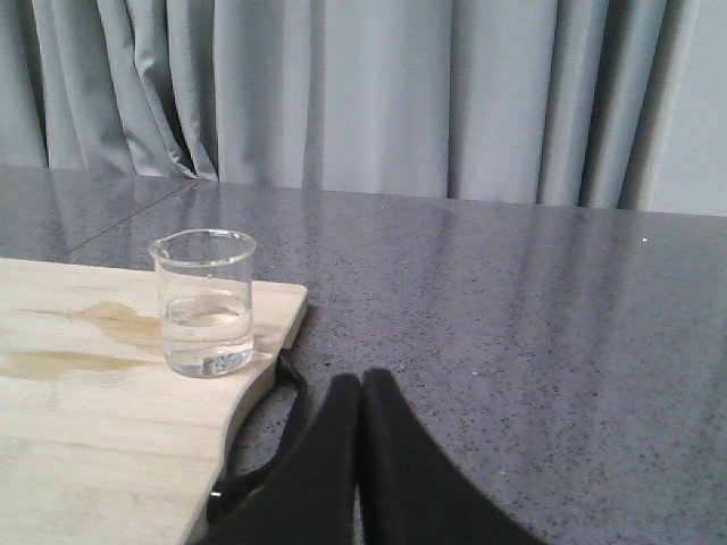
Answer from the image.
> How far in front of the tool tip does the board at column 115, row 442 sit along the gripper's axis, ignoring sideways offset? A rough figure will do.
Around 9 cm forward.
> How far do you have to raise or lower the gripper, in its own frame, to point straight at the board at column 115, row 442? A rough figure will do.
It's 8 cm down in the gripper's frame.
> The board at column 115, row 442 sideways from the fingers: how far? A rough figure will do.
Close to 10 cm left.
